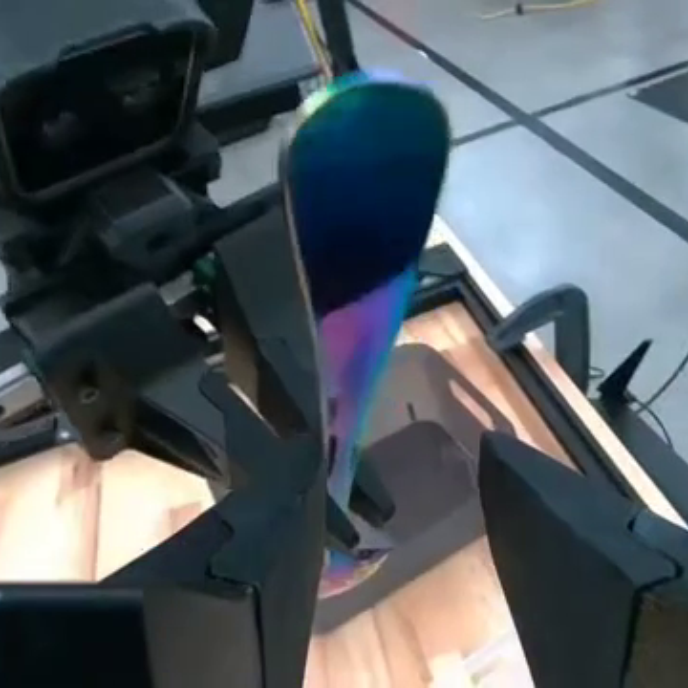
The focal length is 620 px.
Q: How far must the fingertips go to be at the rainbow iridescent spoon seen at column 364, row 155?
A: roughly 5.3 centimeters
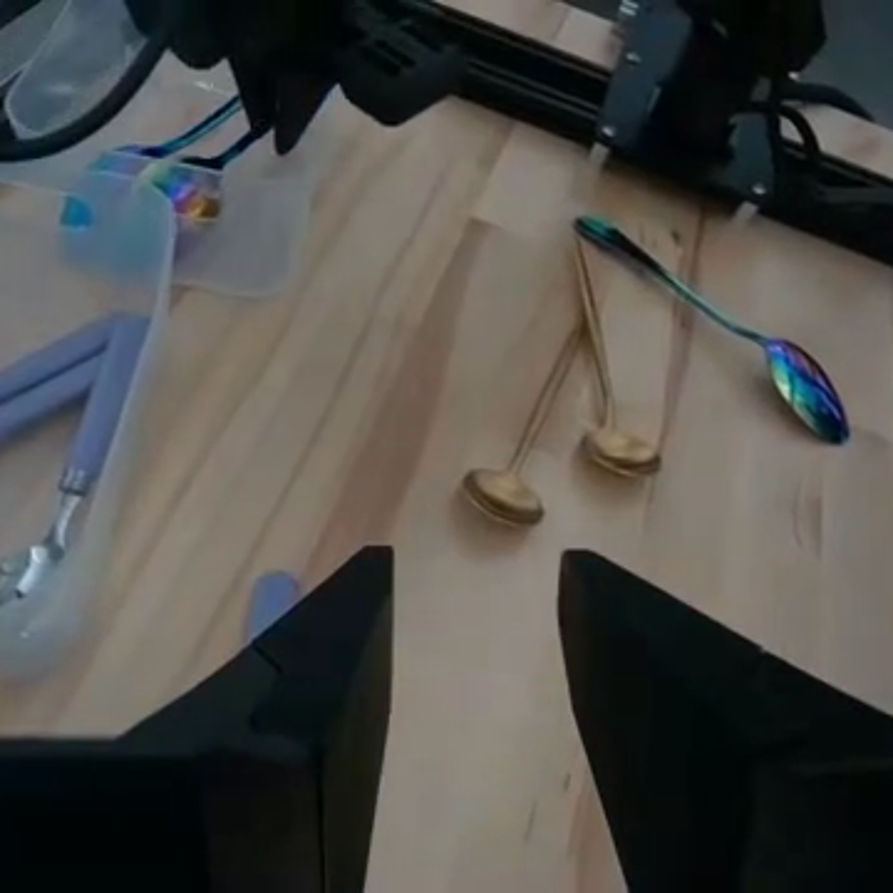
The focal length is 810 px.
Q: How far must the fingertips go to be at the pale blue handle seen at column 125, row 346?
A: roughly 30.4 centimeters
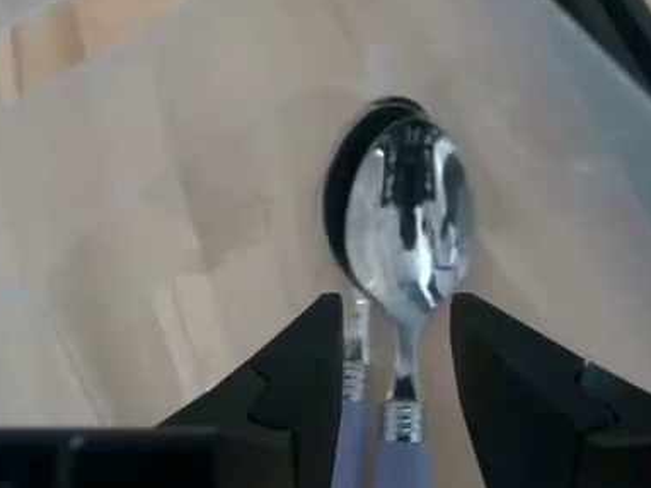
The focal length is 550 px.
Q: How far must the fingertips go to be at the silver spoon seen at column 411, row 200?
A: roughly 4.1 centimeters
